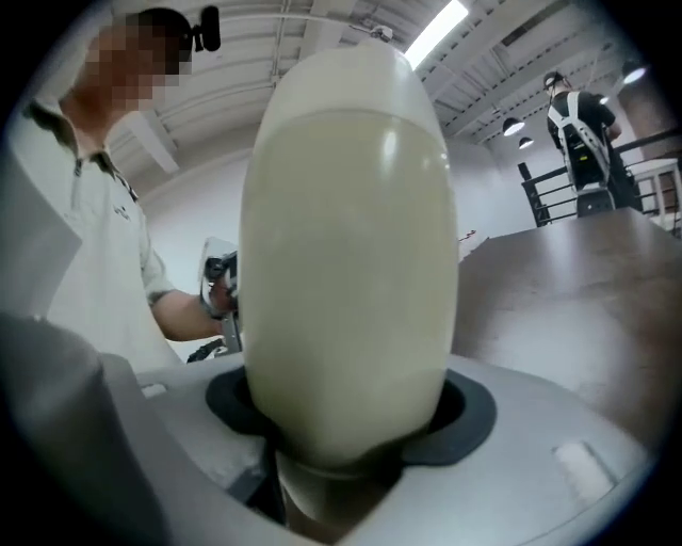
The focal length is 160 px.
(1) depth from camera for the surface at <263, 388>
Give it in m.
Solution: Looks like 0.065 meters.
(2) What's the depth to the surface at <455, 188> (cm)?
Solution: Roughly 247.4 centimeters.
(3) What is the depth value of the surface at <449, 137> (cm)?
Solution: 265.1 centimeters or so.
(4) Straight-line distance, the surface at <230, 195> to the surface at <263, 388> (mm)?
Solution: Just about 1912 millimeters.
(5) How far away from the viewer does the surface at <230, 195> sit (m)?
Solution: Depth: 1.359 meters.
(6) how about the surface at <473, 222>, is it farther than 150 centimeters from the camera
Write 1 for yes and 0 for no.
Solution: 1
